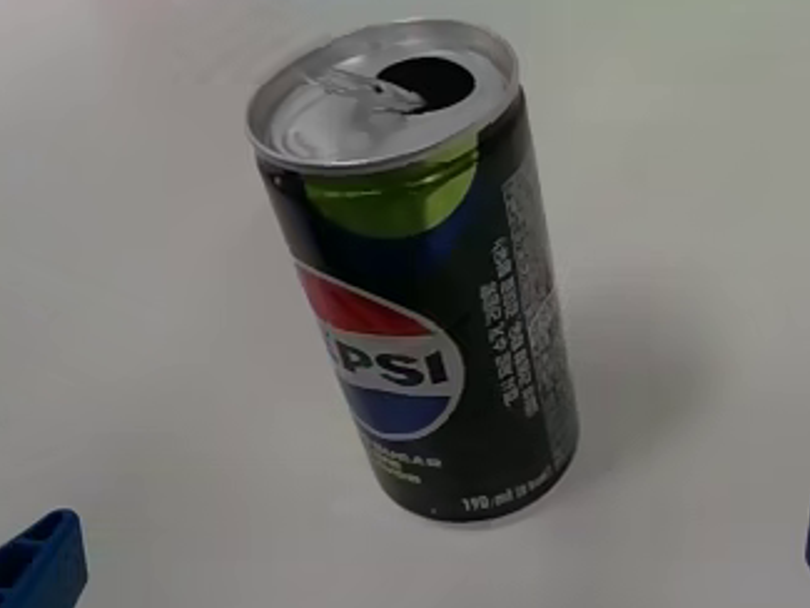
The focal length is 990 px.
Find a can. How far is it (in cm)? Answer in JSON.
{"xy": [412, 203], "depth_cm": 16.7}
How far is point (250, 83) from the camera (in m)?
0.422
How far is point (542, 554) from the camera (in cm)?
21.4
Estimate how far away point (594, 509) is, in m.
0.221
